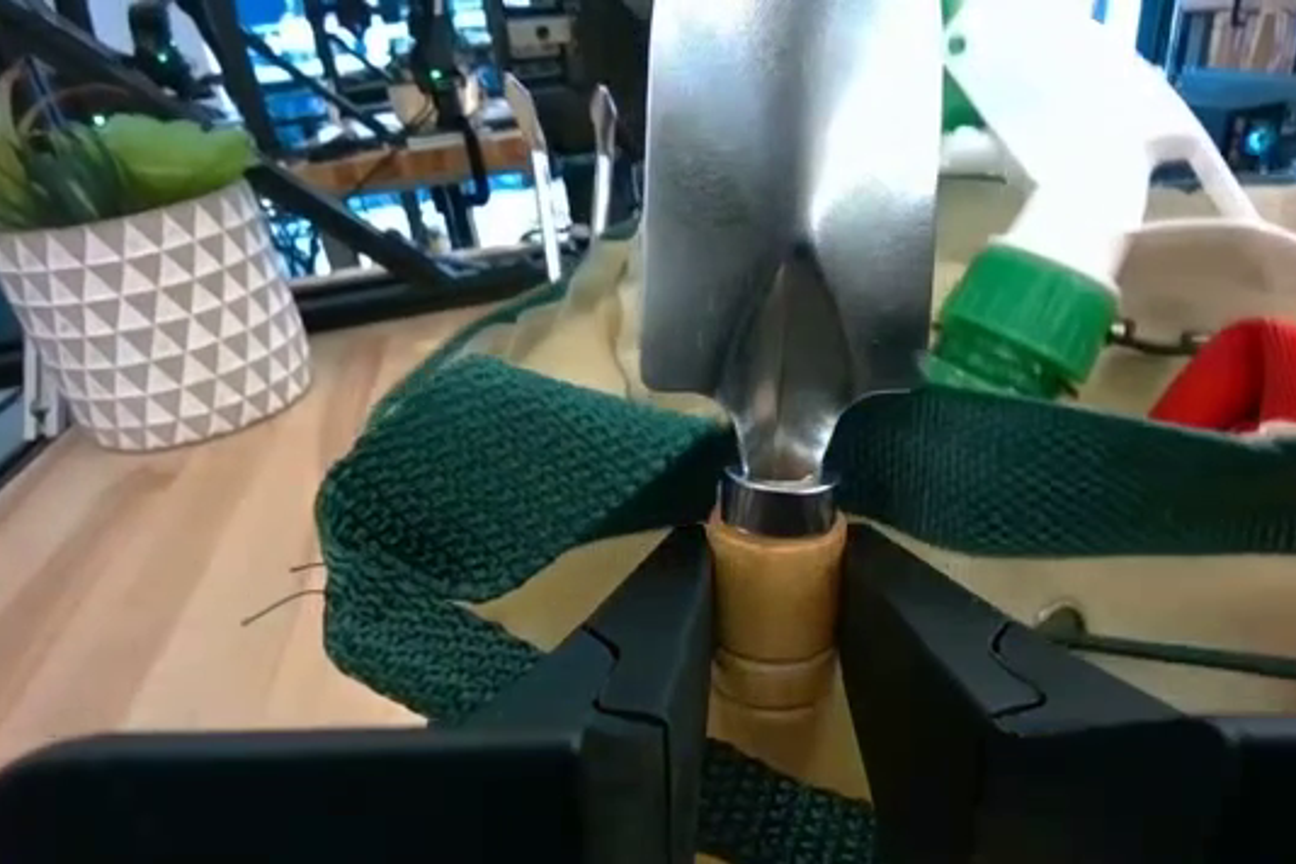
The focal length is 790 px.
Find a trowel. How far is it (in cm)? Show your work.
Pixel: (794, 93)
Edge pixels: (642, 349), (918, 358)
Span in the image = sqrt((918 - 642)^2 + (358 - 349)^2) = 276 px
True span ≈ 3.2 cm
Depth = focal length * true span / span in the image = 790 * 3.2 / 276 = 9.2 cm
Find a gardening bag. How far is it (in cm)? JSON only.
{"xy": [1294, 547], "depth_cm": 9.7}
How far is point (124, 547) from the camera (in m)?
0.35
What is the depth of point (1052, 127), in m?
0.15
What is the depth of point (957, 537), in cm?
10.3
